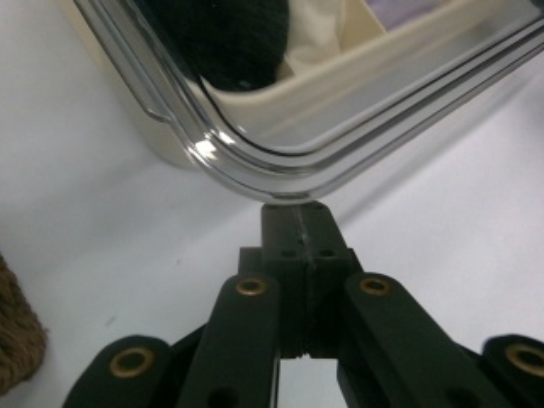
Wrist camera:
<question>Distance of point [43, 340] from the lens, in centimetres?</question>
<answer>13.1 cm</answer>
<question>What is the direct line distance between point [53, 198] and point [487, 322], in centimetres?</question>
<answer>23.2 cm</answer>
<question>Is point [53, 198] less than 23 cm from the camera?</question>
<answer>yes</answer>
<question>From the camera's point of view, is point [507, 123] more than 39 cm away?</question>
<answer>no</answer>
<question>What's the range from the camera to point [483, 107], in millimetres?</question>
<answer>261 mm</answer>
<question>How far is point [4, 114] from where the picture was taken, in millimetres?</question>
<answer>149 mm</answer>
